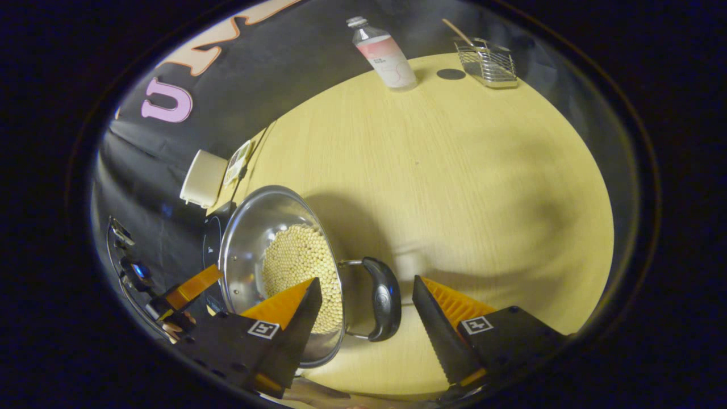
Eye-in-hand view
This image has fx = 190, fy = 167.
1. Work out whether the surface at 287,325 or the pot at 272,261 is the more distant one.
The pot at 272,261
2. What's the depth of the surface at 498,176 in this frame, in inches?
Approximately 5.9 inches
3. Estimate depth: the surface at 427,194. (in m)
Approximately 0.187 meters
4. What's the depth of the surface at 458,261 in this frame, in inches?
Approximately 5.9 inches
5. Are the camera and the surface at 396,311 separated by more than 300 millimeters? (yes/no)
No
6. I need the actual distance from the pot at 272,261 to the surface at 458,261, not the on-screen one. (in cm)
Approximately 26.8 centimeters
